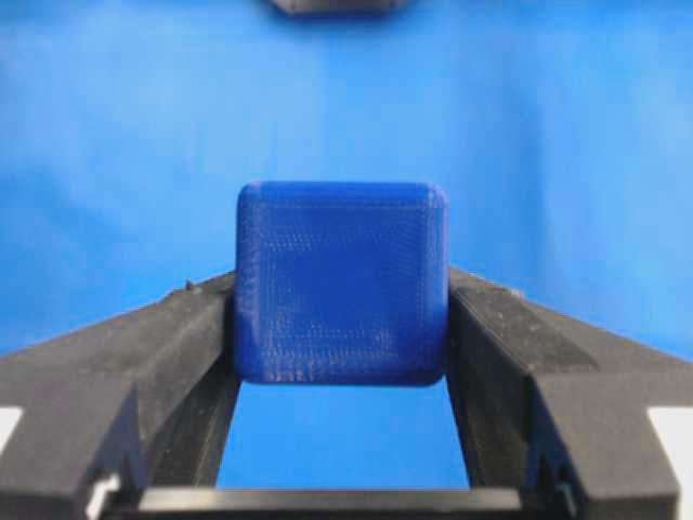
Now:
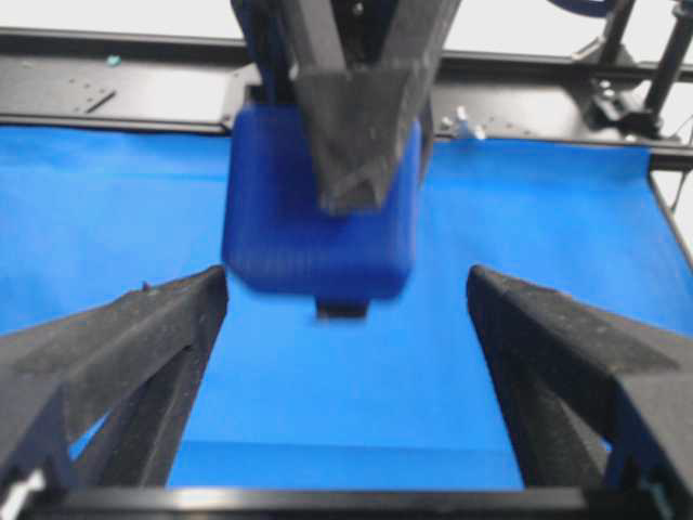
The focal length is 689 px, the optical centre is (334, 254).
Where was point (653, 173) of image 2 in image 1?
out of view
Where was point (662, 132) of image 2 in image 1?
out of view
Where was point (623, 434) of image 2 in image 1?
on the gripper
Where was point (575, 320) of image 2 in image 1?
on the gripper
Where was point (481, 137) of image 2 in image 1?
out of view
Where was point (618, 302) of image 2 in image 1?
[675, 162]
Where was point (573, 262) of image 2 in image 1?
[626, 117]
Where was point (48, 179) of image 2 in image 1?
[41, 54]
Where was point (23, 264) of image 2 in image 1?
[28, 157]
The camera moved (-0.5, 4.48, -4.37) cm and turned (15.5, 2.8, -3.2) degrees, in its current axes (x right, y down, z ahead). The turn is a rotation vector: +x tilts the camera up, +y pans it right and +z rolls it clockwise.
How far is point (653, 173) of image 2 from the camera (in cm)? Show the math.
Match in image 1: out of view, so can't triangulate
Depth ≈ 66.9 cm
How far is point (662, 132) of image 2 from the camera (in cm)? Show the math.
Match in image 1: out of view, so can't triangulate
Depth ≈ 72.2 cm
